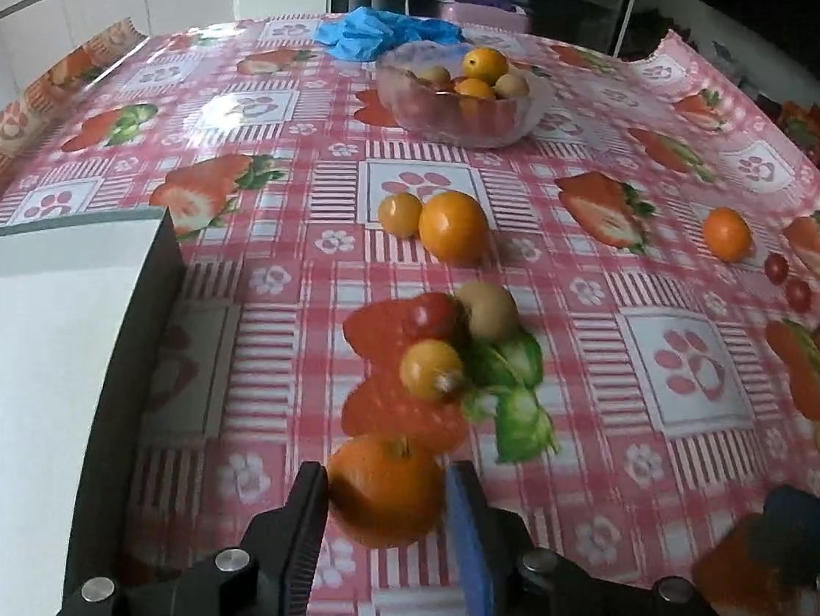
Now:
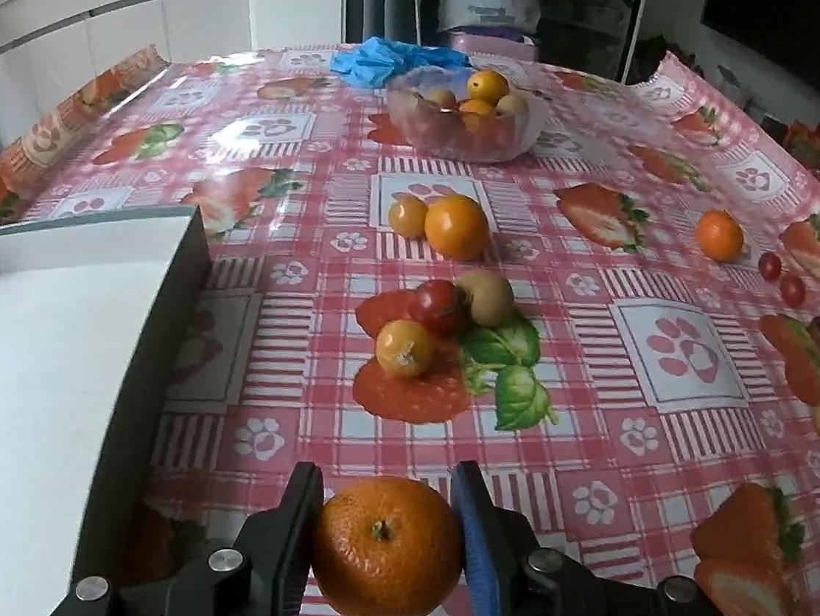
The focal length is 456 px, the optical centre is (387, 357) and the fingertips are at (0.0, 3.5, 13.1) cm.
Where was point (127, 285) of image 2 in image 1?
[95, 297]
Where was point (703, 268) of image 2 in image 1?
[710, 270]
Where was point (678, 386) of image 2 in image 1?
[685, 407]
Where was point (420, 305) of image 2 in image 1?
[414, 320]
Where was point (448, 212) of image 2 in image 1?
[444, 211]
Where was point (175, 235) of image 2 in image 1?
[144, 241]
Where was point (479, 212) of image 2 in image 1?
[477, 209]
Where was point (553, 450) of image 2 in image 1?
[556, 483]
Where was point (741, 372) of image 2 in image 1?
[747, 388]
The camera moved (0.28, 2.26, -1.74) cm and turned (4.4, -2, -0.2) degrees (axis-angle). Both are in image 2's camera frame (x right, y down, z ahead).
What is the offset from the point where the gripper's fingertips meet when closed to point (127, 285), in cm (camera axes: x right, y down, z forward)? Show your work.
Same point in image 1: (95, 297)
Lens distortion: large, but it mostly cancels out here
With the camera's turn undone = (95, 297) rotated by (-4.4, 2, 0.2) degrees = (119, 332)
Shift in y = 332 - 285 = 47 px
Pixels from centre = 332 - 357 = -25 px
Depth = (focal length * move down - pixels from centre * move ahead) / shift = (456 * 2.26 - (-25) * (-1.74)) / 47 = (1030.56 - 43.5) / 47 = 987.06 / 47 = 21.0 cm
Right of the camera: about -13.7 cm
Down from the camera: about -3.8 cm
From the fingertips = (right, down, depth) - fingertips = (-13.7, -3.8, 21.0) - (0.0, 3.5, 13.1) = (-13.7, -7.3, 7.9) cm
Between the fingers? no
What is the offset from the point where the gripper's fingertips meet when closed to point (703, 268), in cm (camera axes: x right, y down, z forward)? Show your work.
Same point in image 1: (710, 270)
Lens distortion: large, but it mostly cancels out here
With the camera's turn undone = (710, 270) rotated by (-4.4, 2, 0.2) degrees = (731, 305)
Shift in y = 305 - 268 = 37 px
Pixels from centre = 305 - 357 = -52 px
Depth = (focal length * move down - pixels from centre * move ahead) / shift = (456 * 2.26 - (-52) * (-1.74)) / 37 = (1030.56 - 90.48) / 37 = 940.08 / 37 = 25.4 cm
Right of the camera: about 21.8 cm
Down from the camera: about -6.1 cm
From the fingertips = (right, down, depth) - fingertips = (21.8, -6.1, 25.4) - (0.0, 3.5, 13.1) = (21.8, -9.6, 12.3) cm
Between the fingers? no
